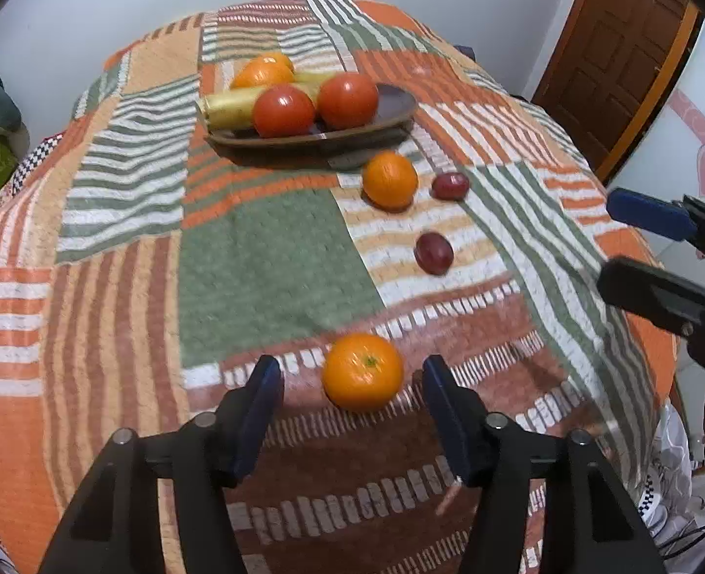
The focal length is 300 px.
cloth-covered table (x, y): (274, 263)
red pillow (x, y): no red pillow in view
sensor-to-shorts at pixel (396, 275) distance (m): shorts not visible
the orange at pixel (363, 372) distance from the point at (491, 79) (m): 0.590
